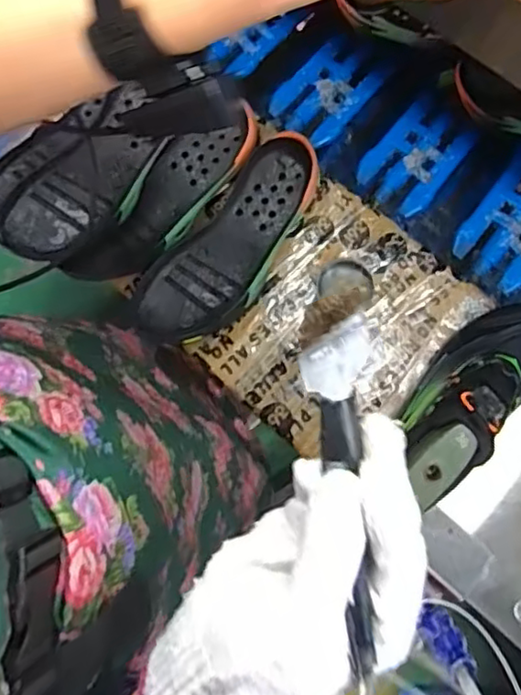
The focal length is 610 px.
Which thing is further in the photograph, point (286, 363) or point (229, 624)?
point (286, 363)

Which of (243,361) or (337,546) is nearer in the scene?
(337,546)

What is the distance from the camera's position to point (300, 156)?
63.9cm

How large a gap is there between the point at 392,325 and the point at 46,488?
1.200 ft

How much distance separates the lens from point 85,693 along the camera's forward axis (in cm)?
42.0

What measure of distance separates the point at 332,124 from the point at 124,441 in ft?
1.393

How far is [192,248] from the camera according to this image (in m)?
0.655

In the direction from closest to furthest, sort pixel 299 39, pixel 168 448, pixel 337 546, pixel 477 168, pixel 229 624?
pixel 337 546, pixel 229 624, pixel 168 448, pixel 477 168, pixel 299 39

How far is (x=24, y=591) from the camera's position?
1.211ft

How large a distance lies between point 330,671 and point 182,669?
65 mm

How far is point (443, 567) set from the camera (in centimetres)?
62.6

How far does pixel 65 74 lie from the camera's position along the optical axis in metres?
0.313

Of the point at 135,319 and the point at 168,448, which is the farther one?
the point at 135,319

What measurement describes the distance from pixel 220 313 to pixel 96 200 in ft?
0.562

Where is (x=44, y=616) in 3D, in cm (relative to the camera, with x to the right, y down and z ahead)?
(-10.7, 12.9, 39.1)

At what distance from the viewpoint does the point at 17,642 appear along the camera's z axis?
1.204 ft

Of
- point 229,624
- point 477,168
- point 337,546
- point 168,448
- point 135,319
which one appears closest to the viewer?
point 337,546

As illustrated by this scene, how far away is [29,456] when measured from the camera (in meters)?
0.411

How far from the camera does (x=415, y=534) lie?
0.984 feet

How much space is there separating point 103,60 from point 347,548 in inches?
10.18

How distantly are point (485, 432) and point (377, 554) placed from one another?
9.97 inches

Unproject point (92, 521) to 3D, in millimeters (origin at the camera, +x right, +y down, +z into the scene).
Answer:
(-93, 92, 421)

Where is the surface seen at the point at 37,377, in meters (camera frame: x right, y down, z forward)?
(-0.144, 0.011, 0.458)
